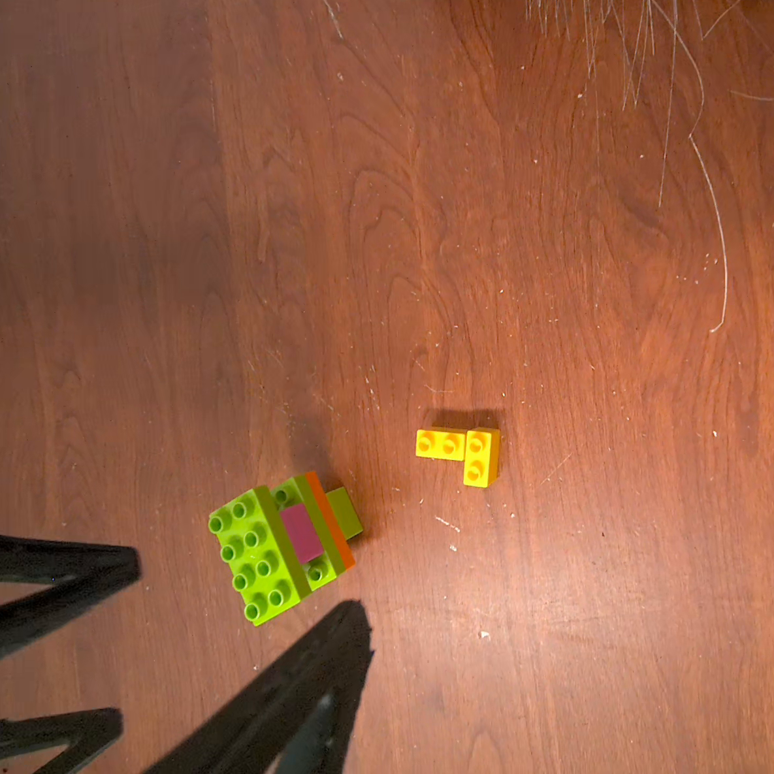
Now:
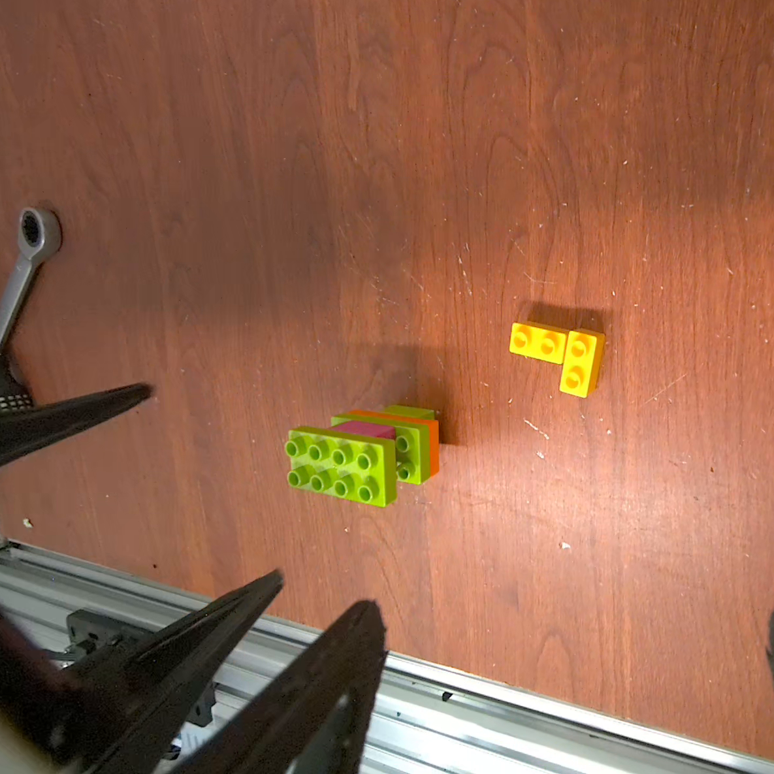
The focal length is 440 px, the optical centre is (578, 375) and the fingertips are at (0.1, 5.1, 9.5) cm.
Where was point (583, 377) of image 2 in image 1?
[483, 469]
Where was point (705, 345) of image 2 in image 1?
[582, 428]
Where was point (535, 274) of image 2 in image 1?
[435, 386]
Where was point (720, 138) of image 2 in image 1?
[570, 270]
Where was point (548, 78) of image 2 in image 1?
[434, 232]
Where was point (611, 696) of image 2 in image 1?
out of view
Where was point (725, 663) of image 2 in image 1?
[641, 718]
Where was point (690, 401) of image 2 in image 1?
[576, 477]
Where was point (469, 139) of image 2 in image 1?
[370, 280]
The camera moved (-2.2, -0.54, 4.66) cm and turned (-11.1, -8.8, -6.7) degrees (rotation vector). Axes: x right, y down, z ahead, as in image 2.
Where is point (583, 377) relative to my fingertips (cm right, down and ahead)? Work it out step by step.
Match in image 1: (483, 469)
Lens distortion: small
Corrected for the turn = (483, 469) rotated by (11.1, 8.8, 6.7) degrees = (548, 374)
Shift in x = 548 - 583 = -35 px
Pixels from centre = 548 - 578 = -30 px
Depth = (focal length * move right - pixels from centre * move ahead) / shift = (440 * (-2.2) - (-30) * 4.66) / (-35) = (-968 - (-139.8)) / (-35) = -828.2 / (-35) = 23.7 cm
Right of the camera = (x - centre x) * depth / focal length = (583 - 578) * 23.7 / 440 = 0.3 cm
Down from the camera = (y - centre y) * depth / focal length = (377 - 375) * 23.7 / 440 = 0.1 cm
Offset = (right, down, depth) - fingertips = (0.3, 0.1, 23.7) - (0.1, 5.1, 9.5) = (0.2, -5.0, 14.2) cm
Would the fingertips close on that exact spot? no
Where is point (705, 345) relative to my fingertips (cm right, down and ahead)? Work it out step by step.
Match in image 1: (582, 428)
Lens distortion: small
Corrected for the turn = (582, 428) rotated by (11.1, 8.8, 6.7) degrees = (649, 347)
Shift in x = 649 - 705 = -56 px
Pixels from centre = 649 - 578 = 71 px
Depth = (focal length * move right - pixels from centre * move ahead) / shift = (440 * (-2.2) - 71 * 4.66) / (-56) = (-968 - 330.86) / (-56) = -1298.86 / (-56) = 23.2 cm
Right of the camera = (x - centre x) * depth / focal length = (705 - 578) * 23.2 / 440 = 6.7 cm
Down from the camera = (y - centre y) * depth / focal length = (345 - 375) * 23.2 / 440 = -1.6 cm
Offset = (right, down, depth) - fingertips = (6.7, -1.6, 23.2) - (0.1, 5.1, 9.5) = (6.6, -6.7, 13.7) cm
Would the fingertips close on that exact spot? no
